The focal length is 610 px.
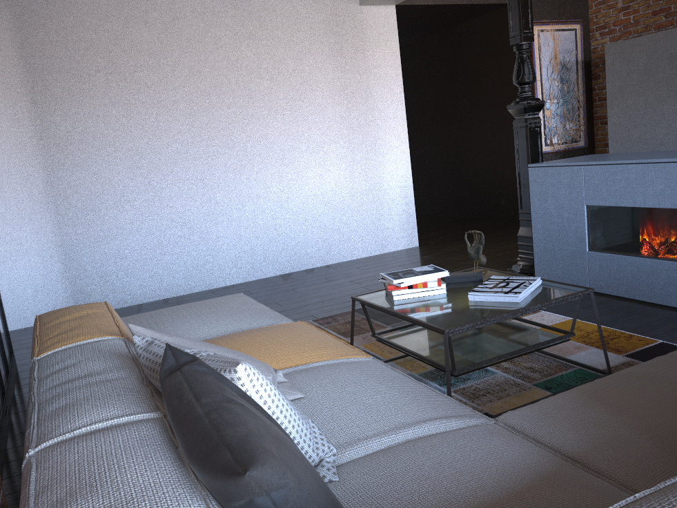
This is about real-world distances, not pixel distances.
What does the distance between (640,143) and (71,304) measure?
5.48m

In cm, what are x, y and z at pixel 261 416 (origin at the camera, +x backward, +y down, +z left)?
(-107, 29, 13)

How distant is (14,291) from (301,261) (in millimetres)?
2447

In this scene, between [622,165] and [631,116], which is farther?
[631,116]

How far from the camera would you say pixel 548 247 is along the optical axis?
166 inches

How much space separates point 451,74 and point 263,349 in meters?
6.43

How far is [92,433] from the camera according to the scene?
1.14 metres

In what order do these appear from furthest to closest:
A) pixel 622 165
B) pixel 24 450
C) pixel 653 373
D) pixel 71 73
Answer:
pixel 71 73 > pixel 622 165 > pixel 653 373 > pixel 24 450

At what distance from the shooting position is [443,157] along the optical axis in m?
8.33

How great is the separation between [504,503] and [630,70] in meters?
5.92

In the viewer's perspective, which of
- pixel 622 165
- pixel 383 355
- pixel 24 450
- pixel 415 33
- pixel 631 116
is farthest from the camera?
pixel 415 33

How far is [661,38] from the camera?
5638 mm

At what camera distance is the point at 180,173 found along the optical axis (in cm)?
531

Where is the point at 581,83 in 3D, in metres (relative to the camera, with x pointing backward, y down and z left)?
(-7.12, -1.99, -2.83)

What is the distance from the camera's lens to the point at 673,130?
5685 mm

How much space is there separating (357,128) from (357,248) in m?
1.18

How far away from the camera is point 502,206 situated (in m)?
7.41

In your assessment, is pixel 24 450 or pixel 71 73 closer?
pixel 24 450

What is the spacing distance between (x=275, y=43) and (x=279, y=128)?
752 millimetres

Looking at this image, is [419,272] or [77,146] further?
[77,146]

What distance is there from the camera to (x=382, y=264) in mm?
5722

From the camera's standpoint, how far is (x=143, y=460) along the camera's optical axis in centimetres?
100

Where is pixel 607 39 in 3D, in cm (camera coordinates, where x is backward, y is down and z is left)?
(-698, -244, -306)
